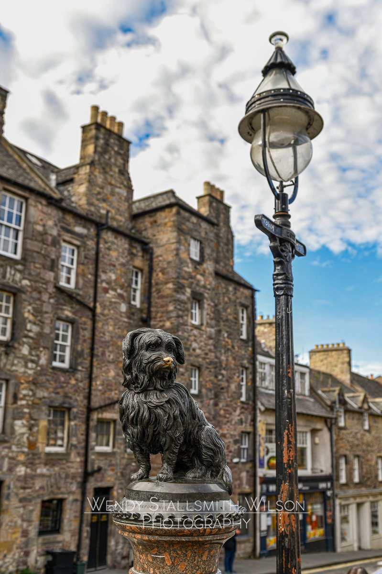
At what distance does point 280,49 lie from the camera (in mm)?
5027

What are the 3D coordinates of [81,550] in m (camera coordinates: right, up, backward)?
(-3.23, -7.82, -15.66)

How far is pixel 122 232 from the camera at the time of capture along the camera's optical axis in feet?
62.1

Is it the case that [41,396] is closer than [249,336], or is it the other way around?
[41,396]

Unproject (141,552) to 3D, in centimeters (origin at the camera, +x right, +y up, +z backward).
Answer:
(-33, -178, -353)

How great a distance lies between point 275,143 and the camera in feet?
15.7

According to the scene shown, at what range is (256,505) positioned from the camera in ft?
74.0

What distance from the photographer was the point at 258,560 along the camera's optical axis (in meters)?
21.4

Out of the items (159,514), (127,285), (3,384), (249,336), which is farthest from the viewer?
(249,336)

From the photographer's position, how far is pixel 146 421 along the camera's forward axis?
143 inches

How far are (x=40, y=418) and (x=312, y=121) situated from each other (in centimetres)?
1265

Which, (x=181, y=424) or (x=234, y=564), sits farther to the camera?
(x=234, y=564)

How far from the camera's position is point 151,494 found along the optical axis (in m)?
3.46

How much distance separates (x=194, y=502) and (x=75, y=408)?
13482 mm

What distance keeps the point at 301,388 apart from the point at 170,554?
26520mm

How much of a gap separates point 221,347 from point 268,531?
27.4 feet

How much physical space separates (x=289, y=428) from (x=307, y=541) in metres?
24.7

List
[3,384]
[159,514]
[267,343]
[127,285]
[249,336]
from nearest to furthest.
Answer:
[159,514], [3,384], [127,285], [249,336], [267,343]

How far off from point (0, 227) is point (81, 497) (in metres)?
8.31

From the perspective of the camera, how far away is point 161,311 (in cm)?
1941

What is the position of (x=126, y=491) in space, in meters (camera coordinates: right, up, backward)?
(-0.46, -1.46, -3.79)

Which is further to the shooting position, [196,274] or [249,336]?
[249,336]

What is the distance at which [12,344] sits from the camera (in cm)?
1438
